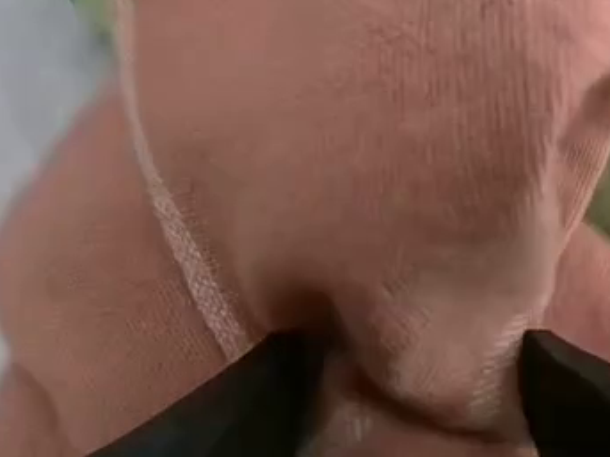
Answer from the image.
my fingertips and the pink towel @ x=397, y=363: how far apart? 1.2 centimeters
